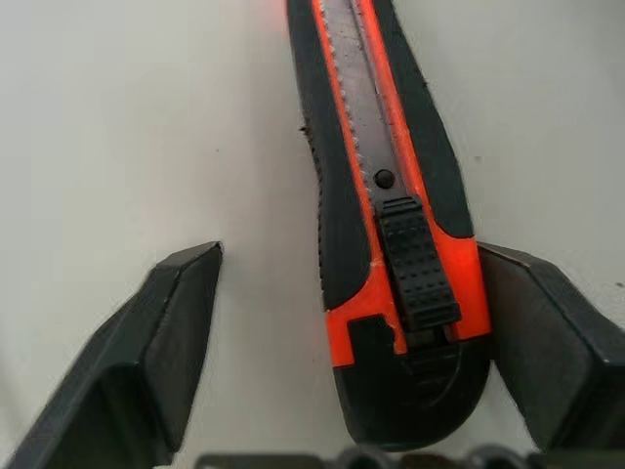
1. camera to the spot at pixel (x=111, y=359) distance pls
Approximately 61 mm.
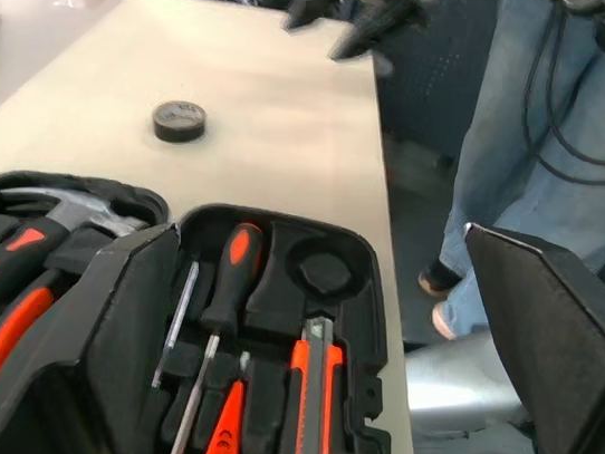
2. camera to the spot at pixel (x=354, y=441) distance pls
Approximately 220 mm.
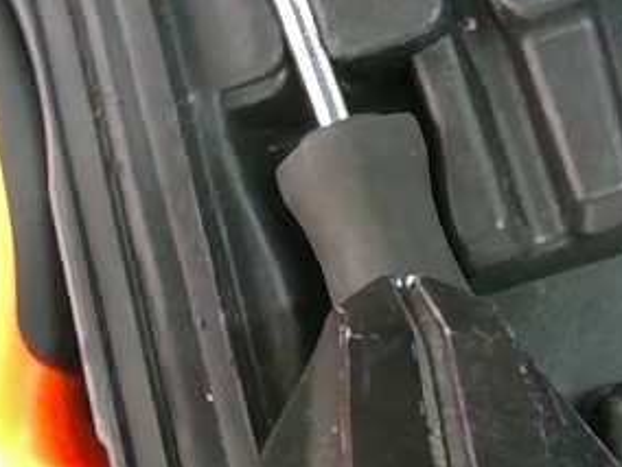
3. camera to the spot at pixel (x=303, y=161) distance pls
Approximately 112 mm.
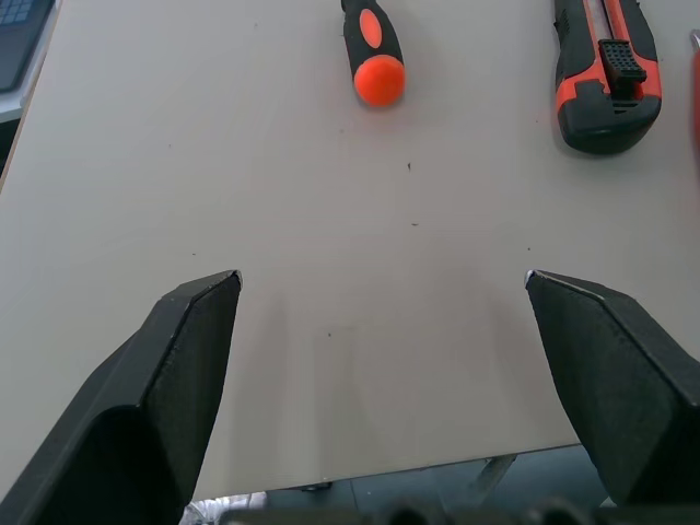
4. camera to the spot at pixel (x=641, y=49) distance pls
Approximately 173 mm.
